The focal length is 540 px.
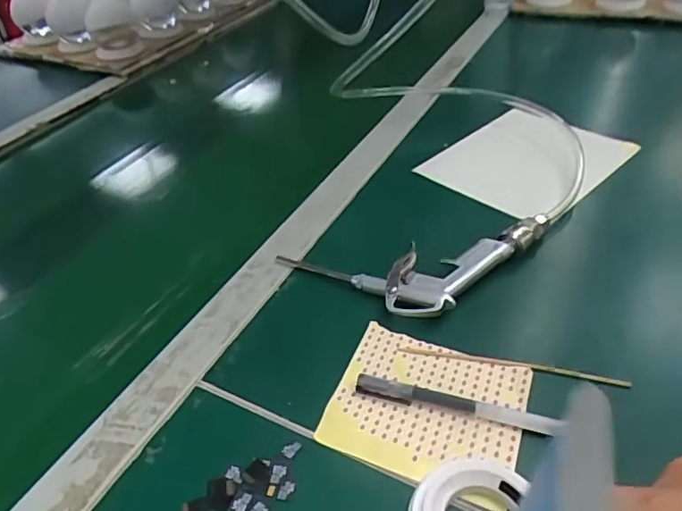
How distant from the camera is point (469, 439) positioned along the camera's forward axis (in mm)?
321

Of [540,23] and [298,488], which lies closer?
[298,488]

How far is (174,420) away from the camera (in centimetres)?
33.7

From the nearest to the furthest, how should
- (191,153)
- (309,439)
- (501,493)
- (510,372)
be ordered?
1. (501,493)
2. (309,439)
3. (510,372)
4. (191,153)

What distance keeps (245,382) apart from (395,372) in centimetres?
10.0

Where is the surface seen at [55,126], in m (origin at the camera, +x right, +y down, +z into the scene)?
(-0.389, -0.176, 0.710)

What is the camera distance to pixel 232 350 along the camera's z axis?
376 millimetres

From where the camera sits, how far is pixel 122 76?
81.9 centimetres

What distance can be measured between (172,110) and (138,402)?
0.729 metres

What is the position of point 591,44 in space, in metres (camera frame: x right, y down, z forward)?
(0.458, -0.389, 1.015)

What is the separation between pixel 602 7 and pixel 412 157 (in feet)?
1.694

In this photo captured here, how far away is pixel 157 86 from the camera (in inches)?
34.80

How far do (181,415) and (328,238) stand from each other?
0.721ft

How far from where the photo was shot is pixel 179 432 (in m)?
0.330

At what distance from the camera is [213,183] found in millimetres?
1097

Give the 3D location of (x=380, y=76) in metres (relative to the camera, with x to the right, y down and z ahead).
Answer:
(0.042, -0.192, 0.578)

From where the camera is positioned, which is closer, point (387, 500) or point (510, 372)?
point (387, 500)

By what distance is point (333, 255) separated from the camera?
0.508 metres

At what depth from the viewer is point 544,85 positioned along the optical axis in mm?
1025

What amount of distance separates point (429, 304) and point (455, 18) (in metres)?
0.481

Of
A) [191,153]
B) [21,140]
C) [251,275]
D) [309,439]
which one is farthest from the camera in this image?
[191,153]

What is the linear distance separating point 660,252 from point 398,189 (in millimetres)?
1106

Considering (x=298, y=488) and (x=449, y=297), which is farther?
(x=449, y=297)
